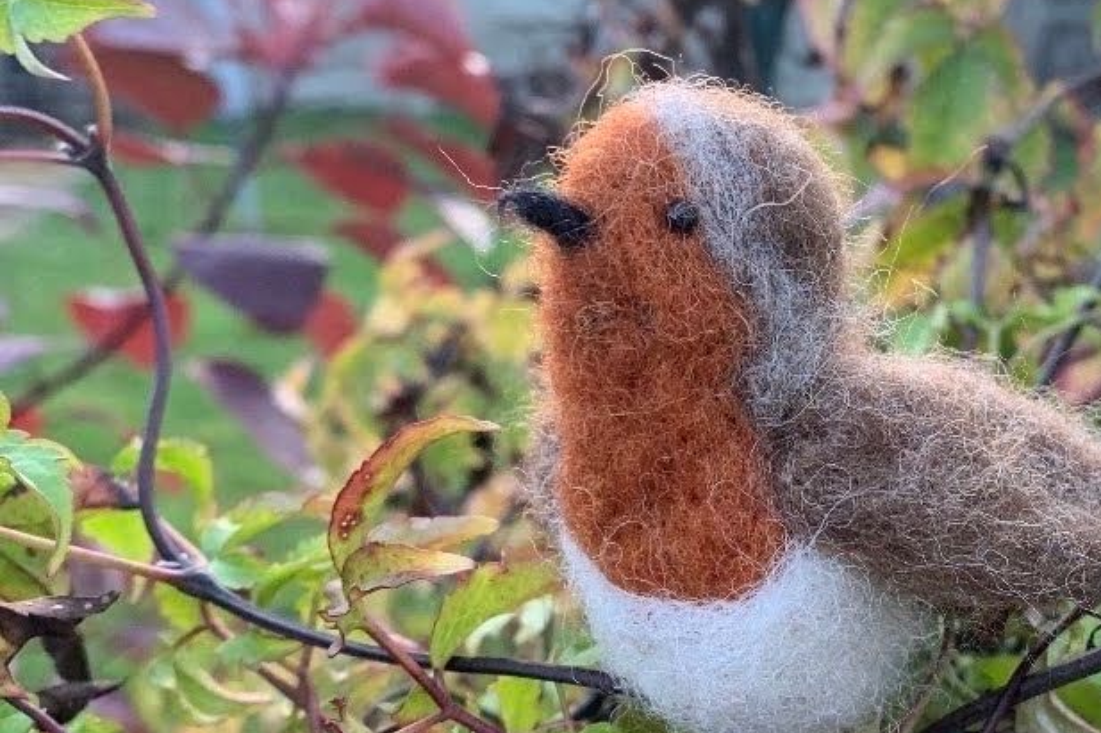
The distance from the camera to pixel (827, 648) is 26.2 centimeters.
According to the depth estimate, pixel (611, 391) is 26.5 centimeters from the camera.
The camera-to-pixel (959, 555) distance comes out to 25.5 centimeters.
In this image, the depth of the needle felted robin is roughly 26.5 centimeters.
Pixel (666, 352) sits 26.4 centimeters from the camera.
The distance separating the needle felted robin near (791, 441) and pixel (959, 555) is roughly 2.5 centimeters.
